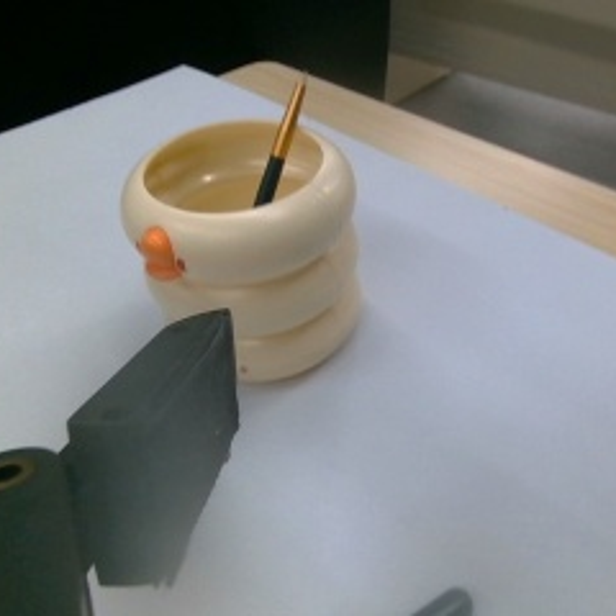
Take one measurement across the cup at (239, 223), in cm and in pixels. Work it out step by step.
Real size ≈ 12.5 cm
Opposite edges: (234, 121), (247, 380)
Size in the image = √((247 - 234)² + (380 - 121)²) = 259 px
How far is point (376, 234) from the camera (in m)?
0.363
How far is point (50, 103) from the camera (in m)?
0.884
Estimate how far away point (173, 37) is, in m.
0.984
